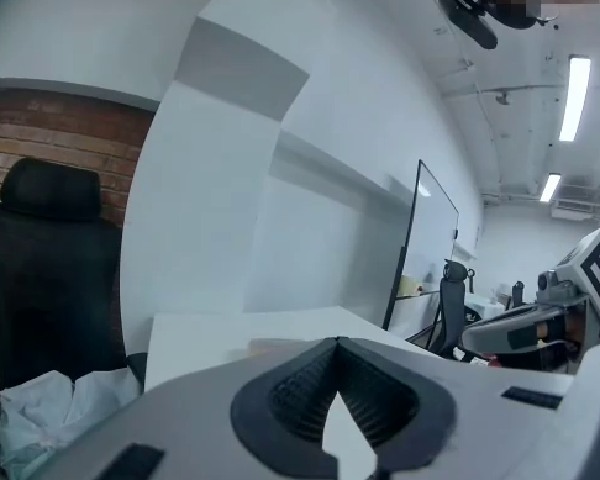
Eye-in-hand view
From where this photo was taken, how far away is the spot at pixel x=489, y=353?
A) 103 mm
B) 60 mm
A

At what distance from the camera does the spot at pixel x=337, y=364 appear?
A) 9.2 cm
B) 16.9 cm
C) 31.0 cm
A

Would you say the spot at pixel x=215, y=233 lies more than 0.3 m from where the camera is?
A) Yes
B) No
A

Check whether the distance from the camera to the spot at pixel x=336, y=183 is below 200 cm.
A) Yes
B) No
A

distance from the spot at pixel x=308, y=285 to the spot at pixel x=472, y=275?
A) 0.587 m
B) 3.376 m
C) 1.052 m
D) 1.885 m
B

